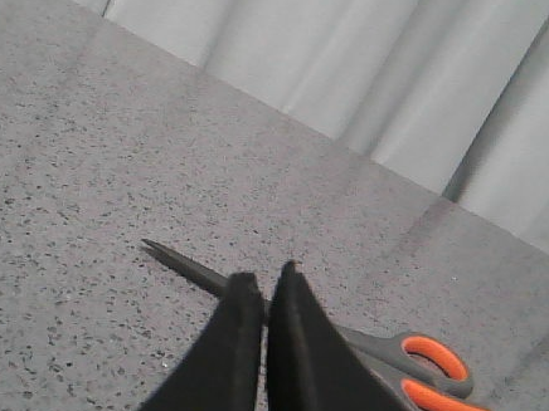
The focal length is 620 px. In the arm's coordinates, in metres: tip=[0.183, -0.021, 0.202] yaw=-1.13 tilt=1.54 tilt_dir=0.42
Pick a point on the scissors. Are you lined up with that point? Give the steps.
Scissors: at (407, 355)
Spot straight below the gripper: below the image
Gap right in the image: about 0.141 m
Gap up in the image: about 0.159 m
Image right, in the arm's axes = (cos(yaw), sin(yaw)) = (cos(-1.13), sin(-1.13)) = (0.427, -0.904)
Image up, in the arm's axes = (-sin(yaw), cos(yaw)) = (0.904, 0.427)
Move = gap right * image right + gap up * image up = 0.141 * (0.427, -0.904) + 0.159 * (0.904, 0.427) = (0.204, -0.060) m
New position = tip + move = (0.183, -0.021) + (0.204, -0.060) = (0.387, -0.081) m
Distance to move = sqrt(0.204^2 + (-0.060)^2) = 0.213 m
Lined up (within 0.02 m)? 0.213 >= 0.02, so no
